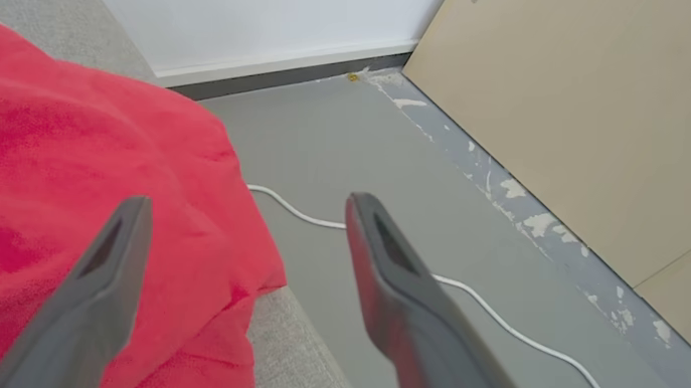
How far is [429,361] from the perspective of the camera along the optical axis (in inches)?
3.10

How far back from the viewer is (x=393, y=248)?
101 millimetres

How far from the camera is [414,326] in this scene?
0.08 meters

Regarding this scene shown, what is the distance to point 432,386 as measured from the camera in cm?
7.5

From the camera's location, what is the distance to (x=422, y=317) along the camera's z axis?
0.09 metres

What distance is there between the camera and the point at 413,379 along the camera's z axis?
7.9 cm

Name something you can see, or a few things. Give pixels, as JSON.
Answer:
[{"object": "floor", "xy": [347, 139]}]

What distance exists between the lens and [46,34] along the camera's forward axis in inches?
11.34

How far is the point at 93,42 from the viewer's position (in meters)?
0.31

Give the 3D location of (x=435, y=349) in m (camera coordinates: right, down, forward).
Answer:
(0.014, 0.024, 0.080)
